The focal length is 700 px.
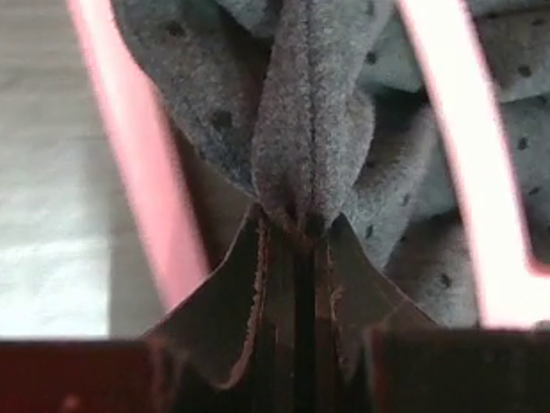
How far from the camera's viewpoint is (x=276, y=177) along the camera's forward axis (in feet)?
0.423

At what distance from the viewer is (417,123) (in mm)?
201

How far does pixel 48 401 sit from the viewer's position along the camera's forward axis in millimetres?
34

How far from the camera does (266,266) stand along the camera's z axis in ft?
0.352

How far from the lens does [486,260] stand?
20.5 cm

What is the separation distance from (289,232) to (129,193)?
10.8cm

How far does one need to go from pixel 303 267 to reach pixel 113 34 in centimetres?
11.5

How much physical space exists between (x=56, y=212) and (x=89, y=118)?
0.100 ft

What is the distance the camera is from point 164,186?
0.680 ft

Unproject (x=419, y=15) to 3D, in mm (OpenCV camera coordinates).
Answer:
(40, -53, 187)

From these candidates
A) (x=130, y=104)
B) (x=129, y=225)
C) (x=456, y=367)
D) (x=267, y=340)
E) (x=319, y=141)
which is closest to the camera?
(x=456, y=367)

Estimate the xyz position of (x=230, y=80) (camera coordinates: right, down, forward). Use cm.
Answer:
(-0.9, -2.7, 14.6)

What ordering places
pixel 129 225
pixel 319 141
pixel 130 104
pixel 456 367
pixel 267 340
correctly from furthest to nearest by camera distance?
pixel 129 225 > pixel 130 104 > pixel 319 141 > pixel 267 340 > pixel 456 367

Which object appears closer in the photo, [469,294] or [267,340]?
[267,340]

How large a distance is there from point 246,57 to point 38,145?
85 mm

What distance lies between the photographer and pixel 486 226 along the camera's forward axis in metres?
0.203

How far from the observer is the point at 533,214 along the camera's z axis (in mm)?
240

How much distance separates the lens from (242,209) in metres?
0.230

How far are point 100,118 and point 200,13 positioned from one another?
6.9cm

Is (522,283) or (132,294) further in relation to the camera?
(132,294)

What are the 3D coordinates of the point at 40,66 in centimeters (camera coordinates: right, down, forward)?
(-6.7, -4.0, 19.9)

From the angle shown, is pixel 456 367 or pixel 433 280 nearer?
pixel 456 367

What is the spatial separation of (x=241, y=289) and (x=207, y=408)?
2.06 inches
